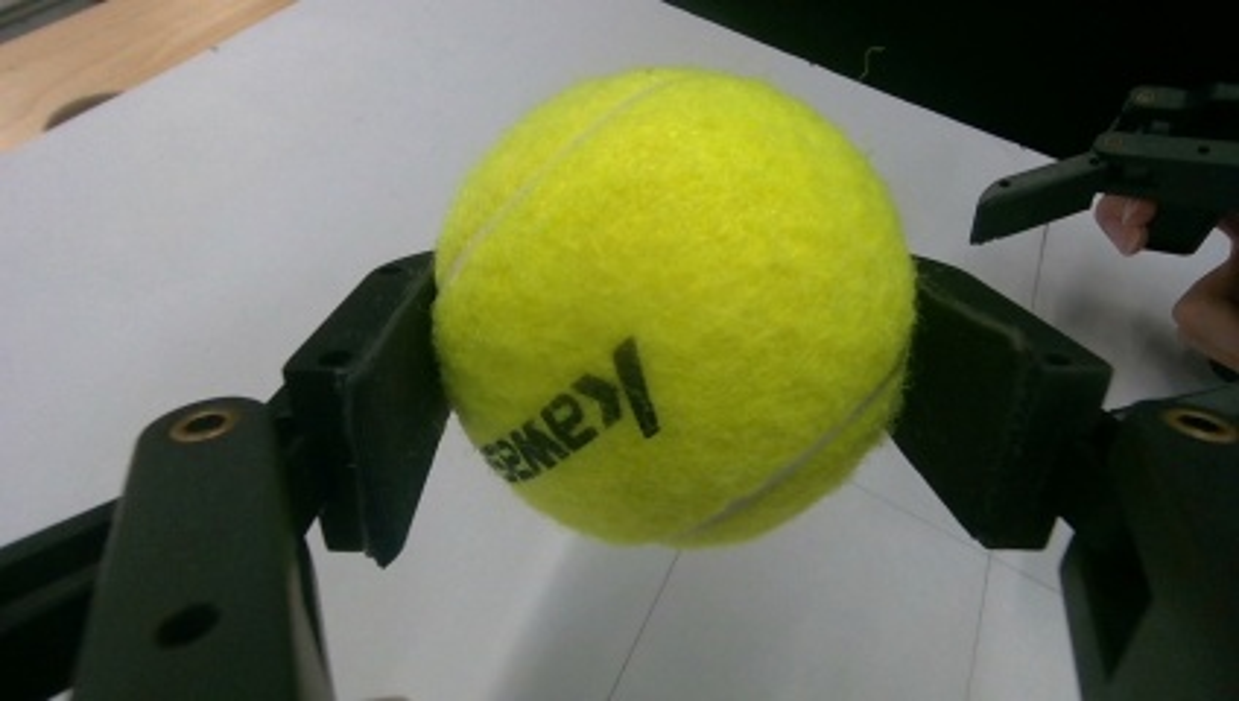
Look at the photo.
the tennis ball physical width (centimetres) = 6.6
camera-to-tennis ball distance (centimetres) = 7.4
